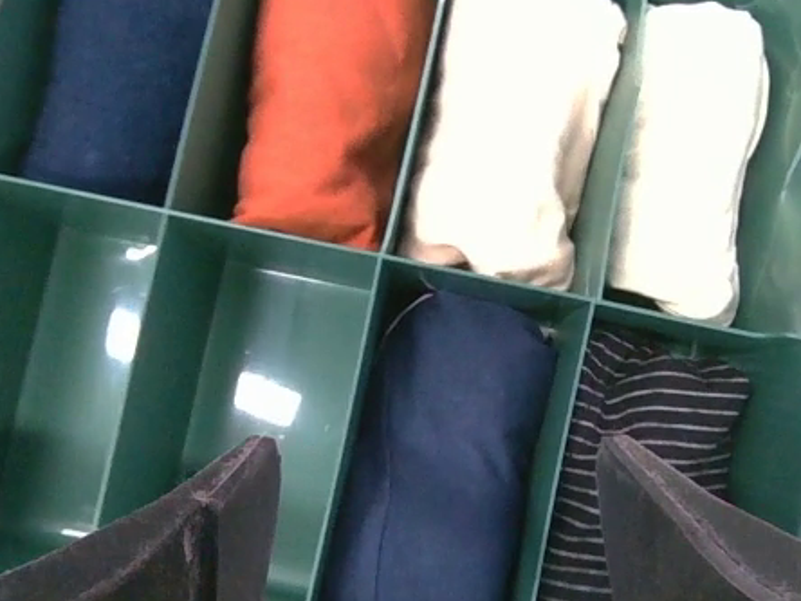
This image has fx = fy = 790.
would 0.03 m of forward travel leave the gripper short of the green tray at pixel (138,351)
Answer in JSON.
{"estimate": true}
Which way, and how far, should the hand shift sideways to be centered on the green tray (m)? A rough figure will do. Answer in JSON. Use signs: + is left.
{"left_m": 0.08}
